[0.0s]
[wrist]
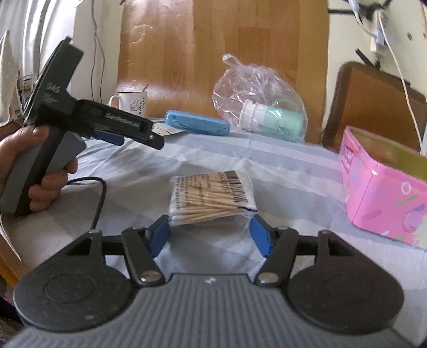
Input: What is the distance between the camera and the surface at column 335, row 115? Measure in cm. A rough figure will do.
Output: ~46 cm
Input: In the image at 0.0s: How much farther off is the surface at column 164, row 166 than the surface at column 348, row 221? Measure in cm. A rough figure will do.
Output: ~9 cm
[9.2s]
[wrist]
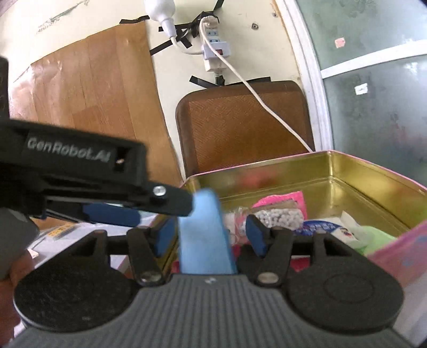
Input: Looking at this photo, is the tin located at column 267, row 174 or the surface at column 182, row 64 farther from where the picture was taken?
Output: the surface at column 182, row 64
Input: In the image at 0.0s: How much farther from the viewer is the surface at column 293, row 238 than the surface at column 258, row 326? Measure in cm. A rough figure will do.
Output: ~4 cm
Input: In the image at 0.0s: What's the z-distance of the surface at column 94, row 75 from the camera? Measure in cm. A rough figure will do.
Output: ~72 cm
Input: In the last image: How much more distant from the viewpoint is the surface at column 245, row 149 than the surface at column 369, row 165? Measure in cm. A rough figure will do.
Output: ~28 cm
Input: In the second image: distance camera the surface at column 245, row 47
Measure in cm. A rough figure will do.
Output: ~47 cm
